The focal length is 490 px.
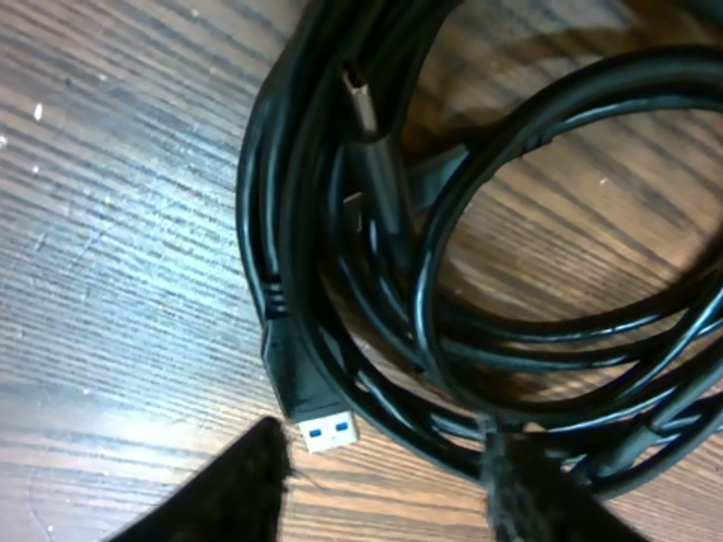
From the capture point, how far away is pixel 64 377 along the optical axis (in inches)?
5.51

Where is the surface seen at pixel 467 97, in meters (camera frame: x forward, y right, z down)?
(0.095, 0.021, -0.034)

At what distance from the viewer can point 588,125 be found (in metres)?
0.098

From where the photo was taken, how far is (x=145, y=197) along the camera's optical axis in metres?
0.108

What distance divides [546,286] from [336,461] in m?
0.092

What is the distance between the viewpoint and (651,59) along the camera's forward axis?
0.083m

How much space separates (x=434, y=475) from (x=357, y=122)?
135 mm

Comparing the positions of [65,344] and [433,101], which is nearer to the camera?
[433,101]

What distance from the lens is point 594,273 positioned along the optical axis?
0.120 metres

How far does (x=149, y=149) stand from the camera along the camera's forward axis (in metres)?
0.101

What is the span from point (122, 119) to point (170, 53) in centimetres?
1.7

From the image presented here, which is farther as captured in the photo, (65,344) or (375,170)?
(65,344)

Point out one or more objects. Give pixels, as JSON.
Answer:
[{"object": "thin flexible cables", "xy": [294, 226]}]

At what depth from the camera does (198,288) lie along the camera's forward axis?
122 millimetres

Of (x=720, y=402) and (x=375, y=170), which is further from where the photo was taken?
(x=720, y=402)

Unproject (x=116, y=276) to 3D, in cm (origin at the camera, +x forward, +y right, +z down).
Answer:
(12.0, -5.8, 0.1)

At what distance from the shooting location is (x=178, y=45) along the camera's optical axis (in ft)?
0.295

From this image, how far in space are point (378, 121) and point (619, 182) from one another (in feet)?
0.194
